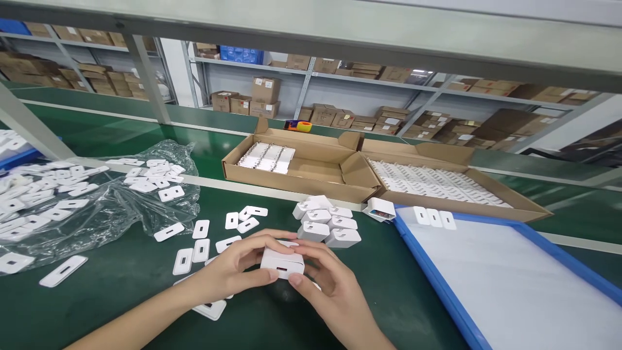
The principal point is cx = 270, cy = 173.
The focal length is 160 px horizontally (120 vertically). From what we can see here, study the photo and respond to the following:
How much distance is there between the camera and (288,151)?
588 mm

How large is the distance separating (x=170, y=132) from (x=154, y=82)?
303mm

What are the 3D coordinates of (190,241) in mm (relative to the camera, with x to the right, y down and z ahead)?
(-151, 172, 306)

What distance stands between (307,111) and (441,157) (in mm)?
2531

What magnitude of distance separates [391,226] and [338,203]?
0.133 m

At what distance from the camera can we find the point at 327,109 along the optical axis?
2853 millimetres

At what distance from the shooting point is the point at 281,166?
1.604ft

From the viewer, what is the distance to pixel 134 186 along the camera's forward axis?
40.7cm

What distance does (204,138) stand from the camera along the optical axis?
16.932 feet

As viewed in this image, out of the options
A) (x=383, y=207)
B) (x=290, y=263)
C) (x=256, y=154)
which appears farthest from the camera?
(x=256, y=154)

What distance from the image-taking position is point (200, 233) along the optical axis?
0.319 m

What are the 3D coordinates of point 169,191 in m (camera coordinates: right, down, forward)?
(-0.258, 0.062, 0.410)

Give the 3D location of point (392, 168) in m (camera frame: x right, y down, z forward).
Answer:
(0.426, -0.020, 0.563)

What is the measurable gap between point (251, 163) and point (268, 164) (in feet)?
0.171

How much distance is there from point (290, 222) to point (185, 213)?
0.238 m

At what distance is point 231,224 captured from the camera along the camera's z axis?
0.344 metres

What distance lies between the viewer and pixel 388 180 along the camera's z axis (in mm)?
502

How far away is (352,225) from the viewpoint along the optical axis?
12.71 inches

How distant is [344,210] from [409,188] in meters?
0.296

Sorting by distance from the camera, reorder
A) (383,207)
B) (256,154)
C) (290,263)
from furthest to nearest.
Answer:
(256,154) > (383,207) > (290,263)

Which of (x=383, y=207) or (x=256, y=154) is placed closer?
(x=383, y=207)

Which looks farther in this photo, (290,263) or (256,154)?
(256,154)
